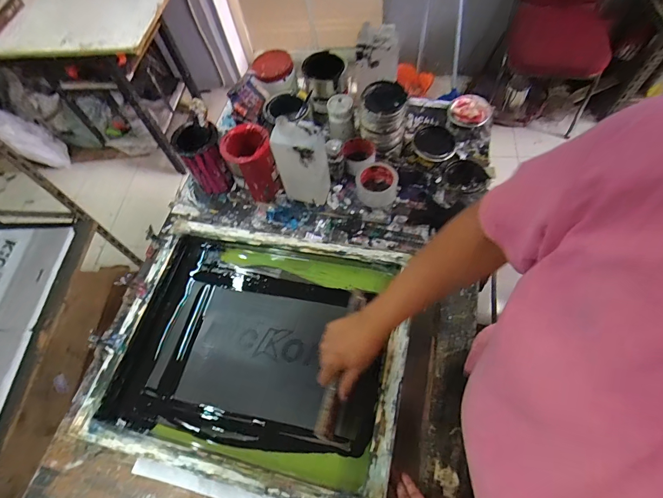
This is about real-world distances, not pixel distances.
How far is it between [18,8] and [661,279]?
2432 millimetres

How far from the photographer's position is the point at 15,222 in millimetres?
1435

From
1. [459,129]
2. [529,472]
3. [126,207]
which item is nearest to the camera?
[529,472]

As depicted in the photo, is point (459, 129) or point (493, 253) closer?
point (493, 253)

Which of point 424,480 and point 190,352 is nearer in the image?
point 424,480

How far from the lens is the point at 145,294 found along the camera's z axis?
2.526ft

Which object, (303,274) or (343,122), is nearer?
(303,274)

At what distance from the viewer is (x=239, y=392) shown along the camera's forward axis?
68.7 centimetres

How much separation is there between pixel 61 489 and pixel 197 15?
2.23 metres

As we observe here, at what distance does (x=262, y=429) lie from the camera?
2.140ft

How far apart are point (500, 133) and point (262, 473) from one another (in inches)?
80.69

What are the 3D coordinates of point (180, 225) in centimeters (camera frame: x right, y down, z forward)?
(-35.1, -5.3, 84.2)

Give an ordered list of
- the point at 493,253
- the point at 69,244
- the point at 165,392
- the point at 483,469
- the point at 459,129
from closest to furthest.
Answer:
the point at 483,469, the point at 493,253, the point at 165,392, the point at 459,129, the point at 69,244

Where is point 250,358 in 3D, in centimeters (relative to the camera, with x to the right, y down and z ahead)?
(-15.9, 21.5, 71.4)

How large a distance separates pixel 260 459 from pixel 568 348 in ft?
1.81

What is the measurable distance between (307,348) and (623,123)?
23.55 inches

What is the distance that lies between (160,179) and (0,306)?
1.09 meters

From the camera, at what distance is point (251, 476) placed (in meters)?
0.59

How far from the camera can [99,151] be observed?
2.25 meters

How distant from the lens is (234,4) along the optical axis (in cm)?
216.6

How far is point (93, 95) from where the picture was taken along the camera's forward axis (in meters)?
1.85

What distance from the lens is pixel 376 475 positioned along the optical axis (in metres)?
0.56

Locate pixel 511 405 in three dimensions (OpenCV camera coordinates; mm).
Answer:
(168, 145, 337)
